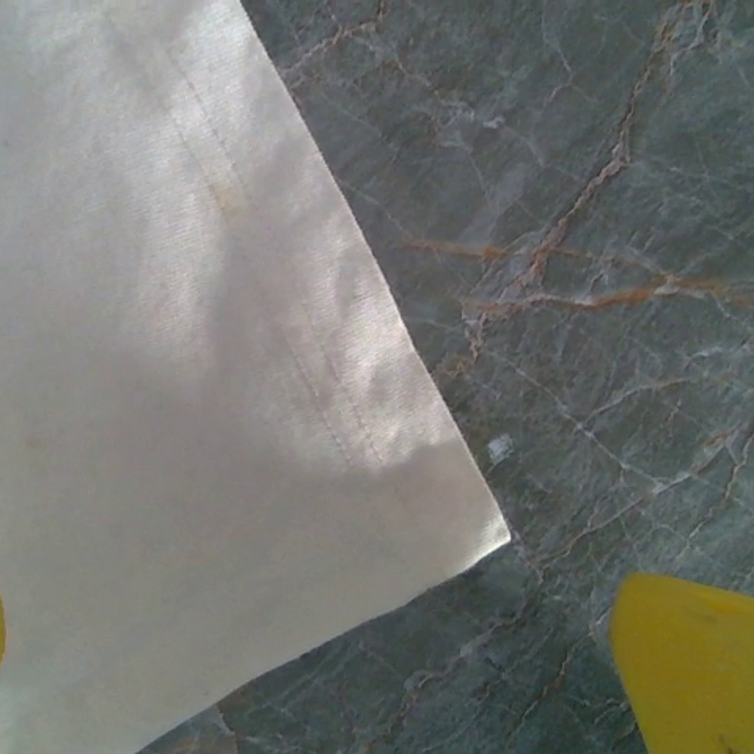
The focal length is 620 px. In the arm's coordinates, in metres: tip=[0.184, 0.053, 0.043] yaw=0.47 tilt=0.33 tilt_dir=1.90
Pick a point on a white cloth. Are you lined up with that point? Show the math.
White cloth: pixel (113, 376)
Spot straight below the gripper: (300, 519)
Error right in the picture ≈ -0.037 m
Error up in the picture ≈ 0.031 m
Picture right, in the arm's axes = (cos(yaw), sin(yaw)) = (cos(0.47), sin(0.47)) = (0.892, 0.453)
Picture up, in the arm's axes = (-sin(yaw), cos(yaw)) = (-0.453, 0.892)
Move = error right · picture right + error up · picture up = -0.037 · (0.892, 0.453) + 0.031 · (-0.453, 0.892) = (-0.047, 0.011) m
New position = tip + move = (0.184, 0.053) + (-0.047, 0.011) = (0.137, 0.064) m
Length of the move = √((-0.047)² + 0.011²) = 0.048 m
Lined up (within 0.02 m)? 0.048 ≥ 0.02, so no
